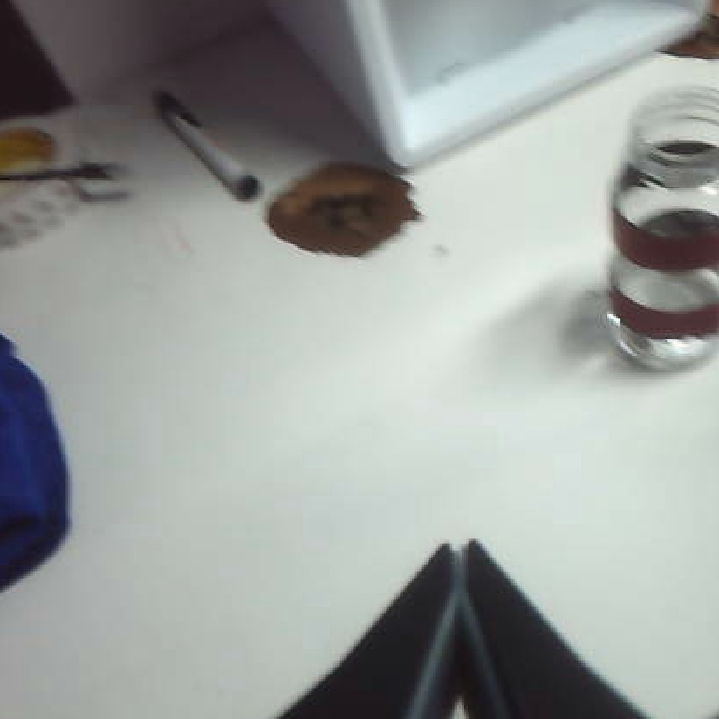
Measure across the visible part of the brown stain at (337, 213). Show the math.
Actual span ≈ 8.4 cm
Opposite edges: (289, 241), (400, 178)
Span in the image = √((400 − 289)² + (241 − 178)²) = 128 px
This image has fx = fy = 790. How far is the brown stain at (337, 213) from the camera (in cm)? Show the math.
Distance from the camera = focal length × actual span / span in the image = 790 × 8.4 / 128 = 51.8 cm
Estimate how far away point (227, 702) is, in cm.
35.0
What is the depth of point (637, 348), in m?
0.40
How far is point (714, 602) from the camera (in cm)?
33.7
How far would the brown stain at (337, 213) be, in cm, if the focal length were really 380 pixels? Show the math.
Distance from the camera = focal length × actual span / span in the image = 380 × 8.4 / 128 = 24.9 cm
